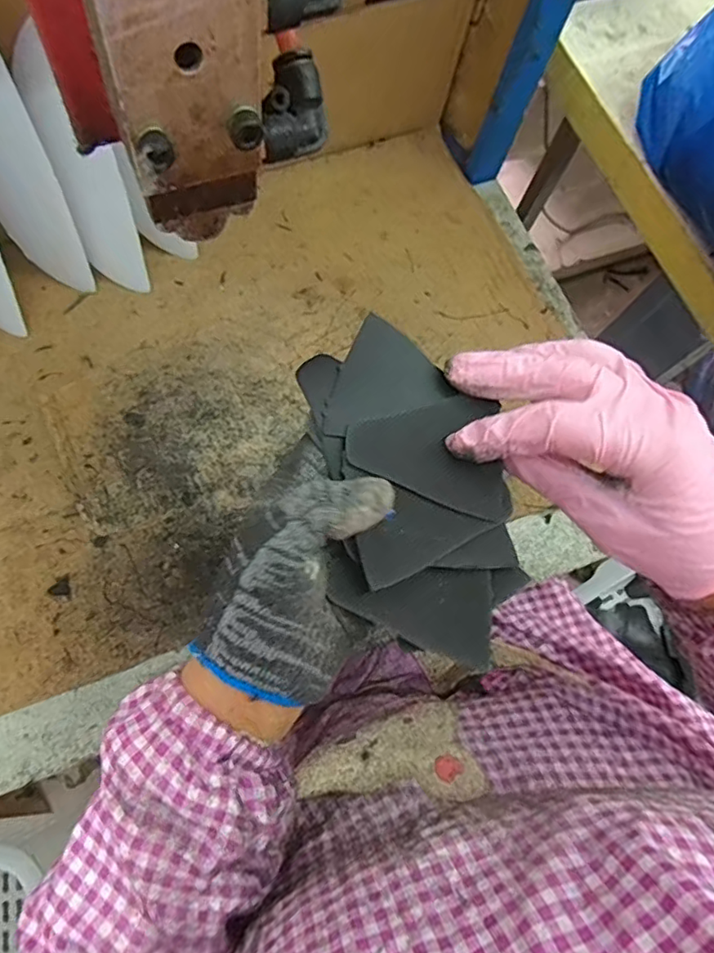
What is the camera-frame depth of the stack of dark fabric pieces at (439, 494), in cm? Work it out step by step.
Edges: (380, 318), (433, 654)
Actual size parallel to the image plane ≈ 15.7 cm
Apparent size = √((433 - 380)² + (654 - 318)²) = 340 px
Focal length ≈ 580 px
Distance = focal length × actual size / apparent size = 580 × 15.7 / 340 = 26.8 cm
